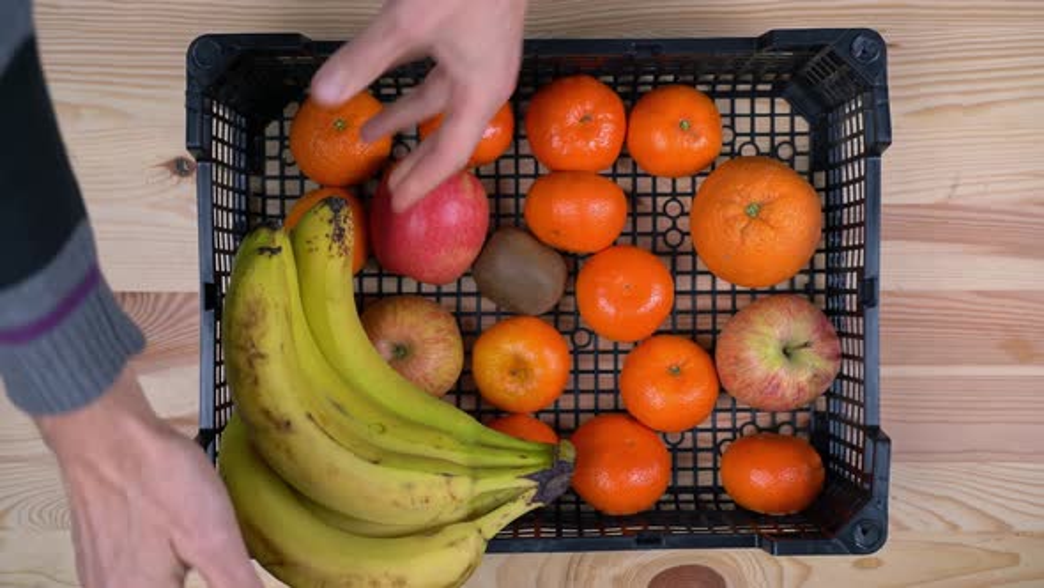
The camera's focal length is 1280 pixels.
Depth to the orange at pixel 756,222, please. Roughly is fine.

Looking through the camera, the orange at pixel 756,222 is about 74cm away.

Not the pixel distance, the real one: how far is point 413,450 from the yellow banana at pixel 296,411? Roughly is fine.

Going straight from point 413,450 to the yellow banana at pixel 296,411 covers 7cm.

How far do you reckon the black plastic crate at pixel 759,116 is from the red apple at pixel 777,353? Roughly is fine.

The distance from the black plastic crate at pixel 759,116 to the red apple at pixel 777,353 is 16cm.

